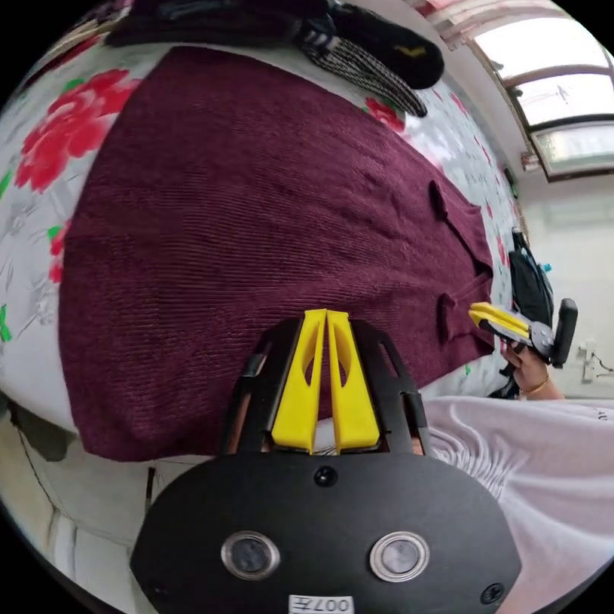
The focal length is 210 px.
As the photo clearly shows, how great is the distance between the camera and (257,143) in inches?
8.10

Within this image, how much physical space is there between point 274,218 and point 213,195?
69mm

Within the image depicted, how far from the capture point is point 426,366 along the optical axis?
0.317 metres

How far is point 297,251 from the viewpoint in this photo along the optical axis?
8.99 inches

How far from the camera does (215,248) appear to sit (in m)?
0.187

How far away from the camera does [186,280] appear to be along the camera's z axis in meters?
0.173

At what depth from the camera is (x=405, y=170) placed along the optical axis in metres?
0.328

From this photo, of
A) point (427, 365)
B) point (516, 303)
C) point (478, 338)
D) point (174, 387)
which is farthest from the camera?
point (516, 303)

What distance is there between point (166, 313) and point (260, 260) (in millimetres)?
102

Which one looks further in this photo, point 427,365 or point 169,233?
point 427,365

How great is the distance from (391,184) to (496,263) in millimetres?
771

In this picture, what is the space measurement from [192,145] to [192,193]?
6.4cm

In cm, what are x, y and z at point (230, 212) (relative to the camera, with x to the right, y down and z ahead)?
(-7.7, -9.4, 19.4)

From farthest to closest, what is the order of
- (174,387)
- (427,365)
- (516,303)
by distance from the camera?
(516,303) > (427,365) > (174,387)

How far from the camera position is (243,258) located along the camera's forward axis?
201 millimetres

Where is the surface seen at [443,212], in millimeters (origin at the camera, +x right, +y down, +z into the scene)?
(294, -211, 377)

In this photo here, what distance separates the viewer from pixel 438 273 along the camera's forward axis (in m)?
0.359

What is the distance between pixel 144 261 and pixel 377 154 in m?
0.369

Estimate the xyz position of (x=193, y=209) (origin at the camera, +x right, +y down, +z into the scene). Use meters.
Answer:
(-0.111, -0.093, 0.177)

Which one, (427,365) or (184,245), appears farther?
(427,365)

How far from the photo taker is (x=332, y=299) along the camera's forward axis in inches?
9.02

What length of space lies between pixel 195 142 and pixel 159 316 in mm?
185

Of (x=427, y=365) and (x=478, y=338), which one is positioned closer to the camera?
(x=427, y=365)
